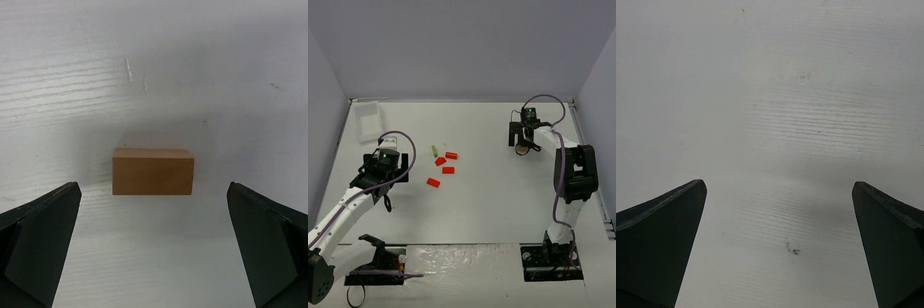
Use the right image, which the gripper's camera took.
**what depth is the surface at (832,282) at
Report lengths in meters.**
approximately 0.256 meters

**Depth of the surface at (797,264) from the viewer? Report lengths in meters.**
approximately 0.265 meters

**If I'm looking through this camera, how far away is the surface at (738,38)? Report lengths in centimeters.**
approximately 28.0 centimeters

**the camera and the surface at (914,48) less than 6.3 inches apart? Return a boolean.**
false

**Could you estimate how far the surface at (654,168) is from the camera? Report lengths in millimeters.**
approximately 308 millimeters

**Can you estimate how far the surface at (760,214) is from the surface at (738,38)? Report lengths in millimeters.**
approximately 195 millimeters

